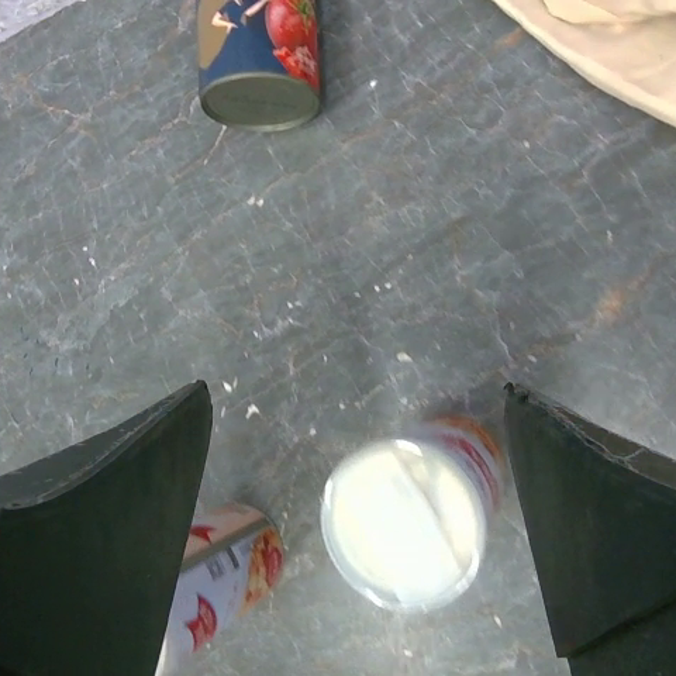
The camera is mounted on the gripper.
<question>With image x growing to the right, if the target is the dark can near column 259, row 78 and the gripper is at the tall can near column 410, row 503, is the error (target x minus gripper x) positive or negative?</question>
<answer>negative</answer>
<question>To get the tall can near column 410, row 503 sliding toward the dark can near column 259, row 78, which side of it do I hit, right or left, camera view?</question>
<answer>right</answer>
<question>If the tall can near column 410, row 503 and the dark can near column 259, row 78 were slid sideways until both sat on one line of sight from the camera, which would be hidden behind the other, the dark can near column 259, row 78 or the tall can near column 410, row 503?</question>
<answer>the dark can</answer>
